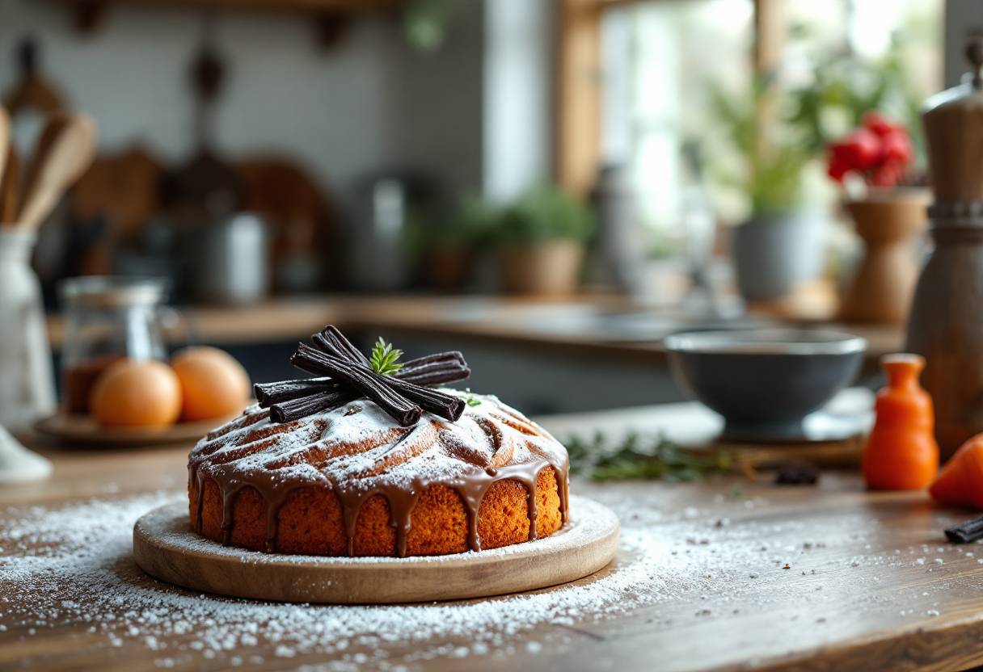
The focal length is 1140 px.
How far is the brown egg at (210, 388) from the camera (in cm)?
142.8
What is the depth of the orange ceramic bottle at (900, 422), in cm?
110.4
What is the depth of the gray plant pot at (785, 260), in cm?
313.7
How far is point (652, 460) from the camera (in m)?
1.23
